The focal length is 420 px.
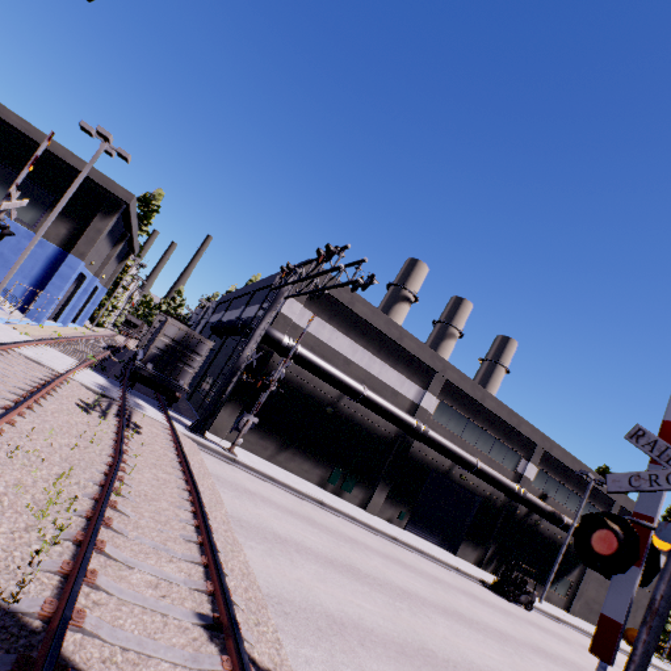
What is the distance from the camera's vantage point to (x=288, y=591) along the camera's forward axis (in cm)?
843

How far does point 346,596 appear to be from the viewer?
9996 mm

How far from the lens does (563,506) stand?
33322 millimetres

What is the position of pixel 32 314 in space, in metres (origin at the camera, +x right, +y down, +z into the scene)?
(-19.90, -1.29, 27.01)

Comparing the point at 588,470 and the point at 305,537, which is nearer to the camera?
the point at 305,537

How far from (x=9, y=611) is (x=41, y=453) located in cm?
491

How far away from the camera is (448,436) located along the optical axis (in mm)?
28351

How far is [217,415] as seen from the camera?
21701 millimetres

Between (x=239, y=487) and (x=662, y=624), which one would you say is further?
(x=239, y=487)

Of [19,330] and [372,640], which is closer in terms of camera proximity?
[372,640]

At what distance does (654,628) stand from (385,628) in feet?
21.6

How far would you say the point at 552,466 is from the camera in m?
32.6

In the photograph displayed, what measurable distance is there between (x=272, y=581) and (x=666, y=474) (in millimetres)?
7193

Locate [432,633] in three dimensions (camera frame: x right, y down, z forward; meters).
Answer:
(2.58, 8.00, 10.91)

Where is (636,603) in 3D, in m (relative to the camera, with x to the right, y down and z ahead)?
(27.01, 24.23, 37.47)

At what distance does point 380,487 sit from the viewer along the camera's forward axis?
84.9 feet

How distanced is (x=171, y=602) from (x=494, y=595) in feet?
77.4

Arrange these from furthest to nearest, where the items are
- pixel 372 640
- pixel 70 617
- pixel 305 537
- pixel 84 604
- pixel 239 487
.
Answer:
pixel 239 487 → pixel 305 537 → pixel 372 640 → pixel 84 604 → pixel 70 617

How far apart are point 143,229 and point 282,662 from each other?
54.5m

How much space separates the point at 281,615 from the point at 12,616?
15.4 ft

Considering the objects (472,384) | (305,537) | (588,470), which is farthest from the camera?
(588,470)

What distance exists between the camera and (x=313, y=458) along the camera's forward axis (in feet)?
79.5

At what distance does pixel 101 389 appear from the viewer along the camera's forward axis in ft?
51.3
